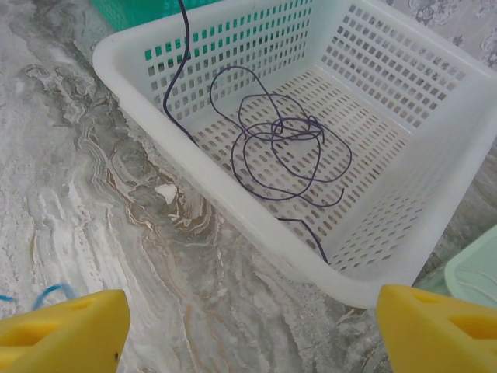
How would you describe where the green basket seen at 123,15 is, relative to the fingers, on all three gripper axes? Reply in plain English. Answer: The move is 12.8cm to the left, 10.0cm up and 28.2cm forward.
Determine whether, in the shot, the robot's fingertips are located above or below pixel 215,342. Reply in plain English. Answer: The robot's fingertips appear above pixel 215,342 in the shot.
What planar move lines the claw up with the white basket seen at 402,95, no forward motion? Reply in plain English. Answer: Adjust 19.8cm to the right and 1.3cm up.
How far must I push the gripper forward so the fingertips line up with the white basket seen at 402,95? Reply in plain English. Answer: The white basket seen at 402,95 is 33.2cm ahead.
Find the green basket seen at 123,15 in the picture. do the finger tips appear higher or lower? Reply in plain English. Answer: In the picture, the finger tips appear lower than the green basket seen at 123,15.
